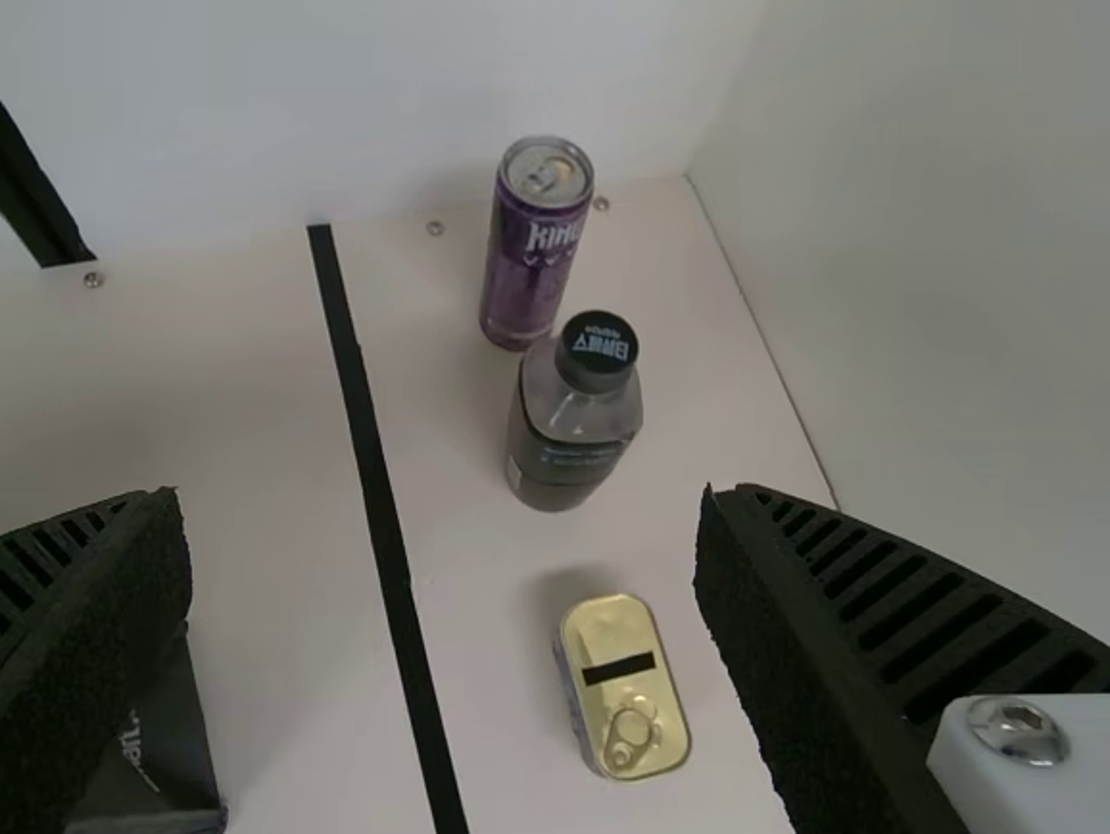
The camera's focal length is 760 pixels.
The bottle near (575, 421) is placed, relative to the bag near (156, 750), to the right in this shot.
In this photo, the way the black cap near (596, 354) must go, left or right, to reach the bag near (156, 750) is left.
The purple can near (544, 181) is the target; the vertical direction the bag near (156, 750) needs to travel in the image is up.
Vertical direction in the photo, the bag near (156, 750) to the bottle near (575, 421): up.
Vertical direction in the photo, the purple can near (544, 181) to the black cap near (596, 354): down.
